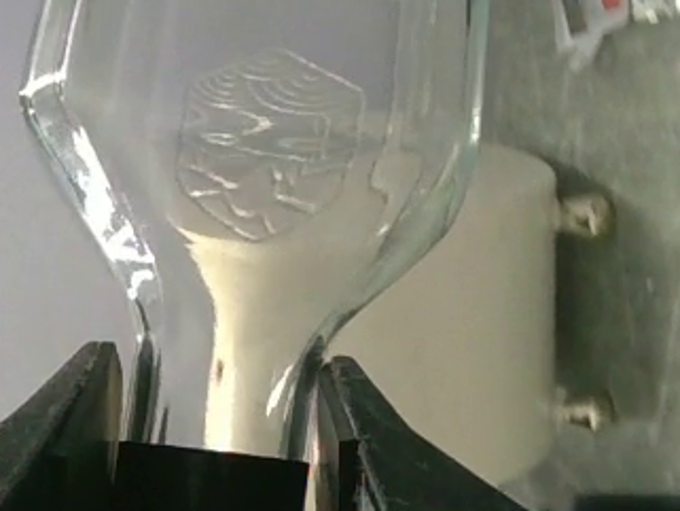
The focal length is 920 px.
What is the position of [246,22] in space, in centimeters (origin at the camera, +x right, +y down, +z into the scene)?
(-1.3, -3.2, 12.4)

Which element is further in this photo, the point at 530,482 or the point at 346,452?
the point at 530,482

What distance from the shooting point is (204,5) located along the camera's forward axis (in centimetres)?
12.4

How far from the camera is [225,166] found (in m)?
0.12

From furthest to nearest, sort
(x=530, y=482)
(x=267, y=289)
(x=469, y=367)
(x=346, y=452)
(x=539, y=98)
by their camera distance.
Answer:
(x=530, y=482)
(x=539, y=98)
(x=469, y=367)
(x=267, y=289)
(x=346, y=452)

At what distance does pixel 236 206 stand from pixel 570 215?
44.0 cm

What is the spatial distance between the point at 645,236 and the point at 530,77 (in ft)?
0.50

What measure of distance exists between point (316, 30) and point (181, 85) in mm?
20

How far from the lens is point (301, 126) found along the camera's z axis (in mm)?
124

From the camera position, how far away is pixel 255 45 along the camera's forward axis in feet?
0.41

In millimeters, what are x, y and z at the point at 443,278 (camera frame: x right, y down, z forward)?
(54, 12, 498)

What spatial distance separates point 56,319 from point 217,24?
695mm

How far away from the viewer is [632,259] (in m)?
0.53

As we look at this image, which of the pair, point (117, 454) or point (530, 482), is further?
point (530, 482)

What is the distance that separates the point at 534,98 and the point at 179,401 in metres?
0.52

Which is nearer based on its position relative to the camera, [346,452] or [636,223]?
[346,452]

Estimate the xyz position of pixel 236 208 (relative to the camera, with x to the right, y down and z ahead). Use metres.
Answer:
(-0.014, -0.006, 0.123)

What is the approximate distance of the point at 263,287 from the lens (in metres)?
0.12

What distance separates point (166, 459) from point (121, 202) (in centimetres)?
3.5

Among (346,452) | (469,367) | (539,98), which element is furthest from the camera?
(539,98)

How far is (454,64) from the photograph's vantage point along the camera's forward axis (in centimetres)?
12.8

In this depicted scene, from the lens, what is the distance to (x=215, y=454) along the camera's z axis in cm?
11.9

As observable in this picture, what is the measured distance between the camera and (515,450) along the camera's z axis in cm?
54.2
